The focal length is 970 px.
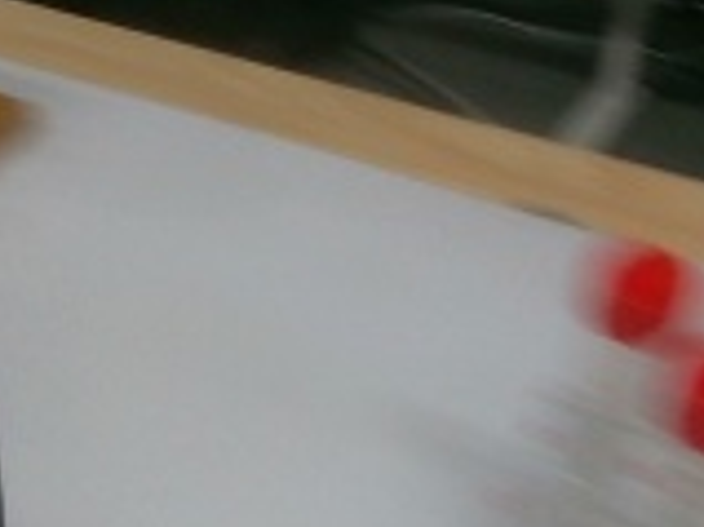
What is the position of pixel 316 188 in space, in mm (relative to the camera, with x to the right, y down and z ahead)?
(-16, -33, 441)

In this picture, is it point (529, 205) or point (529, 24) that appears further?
point (529, 24)

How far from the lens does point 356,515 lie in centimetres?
29.6

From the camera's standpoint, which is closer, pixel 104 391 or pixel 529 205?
pixel 104 391

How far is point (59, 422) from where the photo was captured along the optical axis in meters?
0.323

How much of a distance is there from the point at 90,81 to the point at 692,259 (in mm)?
338

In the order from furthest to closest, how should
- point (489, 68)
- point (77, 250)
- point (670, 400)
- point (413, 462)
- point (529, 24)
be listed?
point (529, 24) → point (489, 68) → point (77, 250) → point (413, 462) → point (670, 400)

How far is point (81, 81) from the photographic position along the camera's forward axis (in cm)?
51.2

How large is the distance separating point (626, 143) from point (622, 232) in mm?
1323

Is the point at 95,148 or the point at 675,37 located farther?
the point at 675,37

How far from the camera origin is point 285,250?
1.326 ft

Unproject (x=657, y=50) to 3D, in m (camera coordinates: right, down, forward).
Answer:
(0.594, -0.409, 1.944)

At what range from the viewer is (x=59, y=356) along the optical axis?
34.9 cm

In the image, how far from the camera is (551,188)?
484mm

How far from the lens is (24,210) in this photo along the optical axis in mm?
421

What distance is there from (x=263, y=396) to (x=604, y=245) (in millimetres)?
167

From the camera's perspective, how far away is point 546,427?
1.085 feet

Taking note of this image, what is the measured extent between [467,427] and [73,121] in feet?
0.867

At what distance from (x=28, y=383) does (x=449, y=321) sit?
15.8 cm

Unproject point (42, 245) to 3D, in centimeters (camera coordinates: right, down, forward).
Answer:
(-12.9, -0.7, 40.0)

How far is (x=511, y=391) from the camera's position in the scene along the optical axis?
0.343 meters

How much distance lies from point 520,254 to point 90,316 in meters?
0.177

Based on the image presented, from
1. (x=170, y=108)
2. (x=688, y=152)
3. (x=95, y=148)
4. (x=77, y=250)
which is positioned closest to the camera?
(x=77, y=250)
